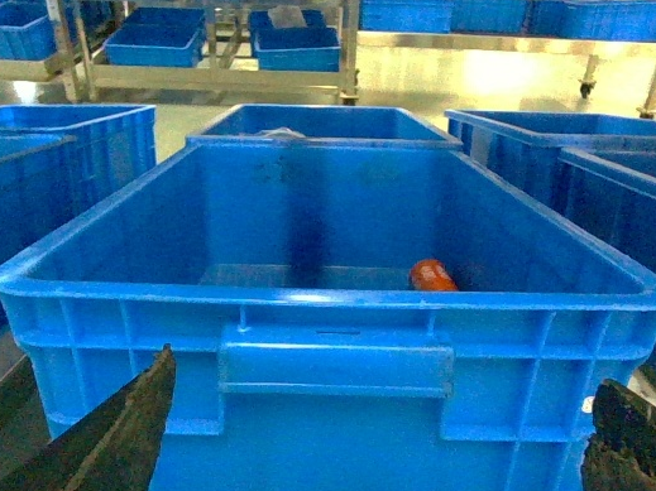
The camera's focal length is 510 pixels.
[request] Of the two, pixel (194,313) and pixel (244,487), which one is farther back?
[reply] pixel (244,487)
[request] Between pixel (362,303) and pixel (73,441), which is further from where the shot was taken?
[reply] pixel (362,303)
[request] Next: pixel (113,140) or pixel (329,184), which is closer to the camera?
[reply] pixel (329,184)
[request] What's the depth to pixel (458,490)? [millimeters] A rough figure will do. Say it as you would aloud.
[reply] two hundred seventy-one millimetres
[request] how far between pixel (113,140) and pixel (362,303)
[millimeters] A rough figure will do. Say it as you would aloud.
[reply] seven hundred forty-five millimetres
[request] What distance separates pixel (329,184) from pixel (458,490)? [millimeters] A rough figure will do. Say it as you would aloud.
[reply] four hundred twelve millimetres
